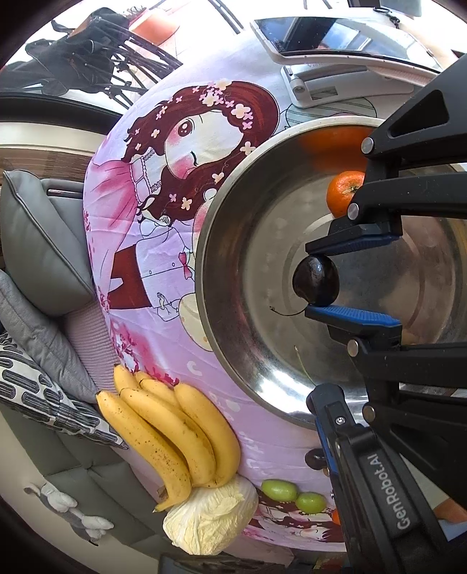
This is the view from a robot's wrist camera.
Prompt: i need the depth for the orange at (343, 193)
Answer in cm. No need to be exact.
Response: Approximately 12 cm.

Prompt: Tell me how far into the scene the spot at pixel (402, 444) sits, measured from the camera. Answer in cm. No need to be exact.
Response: Approximately 5 cm.

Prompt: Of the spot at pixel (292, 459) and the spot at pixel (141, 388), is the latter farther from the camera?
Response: Yes.

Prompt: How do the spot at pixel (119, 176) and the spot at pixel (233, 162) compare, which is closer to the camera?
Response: The spot at pixel (233, 162).

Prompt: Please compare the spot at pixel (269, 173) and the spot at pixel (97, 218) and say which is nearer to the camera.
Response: The spot at pixel (269, 173).

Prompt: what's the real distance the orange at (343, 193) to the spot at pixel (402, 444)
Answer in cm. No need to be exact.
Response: Approximately 13 cm.

